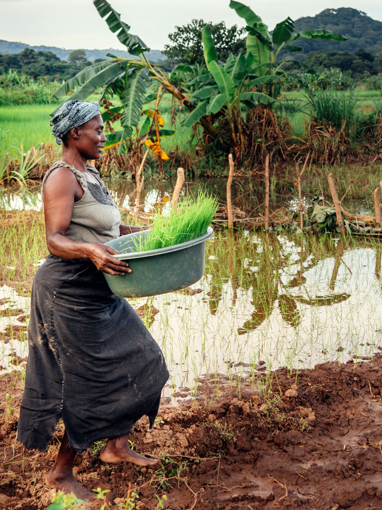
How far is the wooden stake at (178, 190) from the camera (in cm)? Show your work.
Edge pixels: (182, 167), (173, 210)
True size ≈ 32.1 cm
Apparent size = √((182 − 173)² + (210 − 167)²) = 44 px
Focal length ≈ 600 px
Depth = focal length × true size / apparent size = 600 × 32.1 / 44 = 437.7 cm
